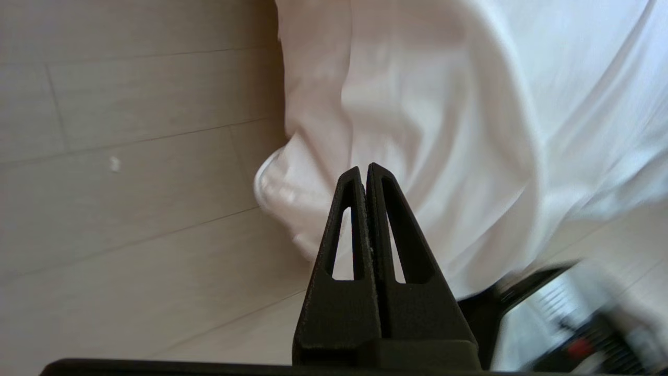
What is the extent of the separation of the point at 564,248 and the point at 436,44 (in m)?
0.938

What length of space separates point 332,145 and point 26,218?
1.880ft

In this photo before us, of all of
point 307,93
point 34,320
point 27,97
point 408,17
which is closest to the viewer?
point 408,17

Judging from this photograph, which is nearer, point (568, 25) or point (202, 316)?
point (568, 25)

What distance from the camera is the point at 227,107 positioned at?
739 mm

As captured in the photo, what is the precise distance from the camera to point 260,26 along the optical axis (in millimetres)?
799

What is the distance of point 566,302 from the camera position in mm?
552

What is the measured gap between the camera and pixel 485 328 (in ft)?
1.836

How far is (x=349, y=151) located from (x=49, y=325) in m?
0.576

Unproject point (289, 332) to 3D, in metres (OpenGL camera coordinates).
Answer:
(-0.095, -0.286, -0.692)

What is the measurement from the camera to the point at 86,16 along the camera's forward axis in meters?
0.717

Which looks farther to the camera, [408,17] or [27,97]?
[27,97]

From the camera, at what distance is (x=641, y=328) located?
0.540 m

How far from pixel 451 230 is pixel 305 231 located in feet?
0.484

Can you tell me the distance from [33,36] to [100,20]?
0.126 meters

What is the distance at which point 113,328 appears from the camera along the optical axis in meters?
0.570

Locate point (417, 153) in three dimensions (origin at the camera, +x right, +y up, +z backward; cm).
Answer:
(7.3, 3.4, -30.3)

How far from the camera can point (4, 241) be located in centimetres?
54.1

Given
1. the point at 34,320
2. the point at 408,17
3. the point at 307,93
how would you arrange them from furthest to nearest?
1. the point at 34,320
2. the point at 307,93
3. the point at 408,17

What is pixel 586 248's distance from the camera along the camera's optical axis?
3.272ft

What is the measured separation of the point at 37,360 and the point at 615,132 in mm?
837

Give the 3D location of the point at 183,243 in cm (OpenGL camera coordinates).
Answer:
(-29.0, -9.8, -64.6)
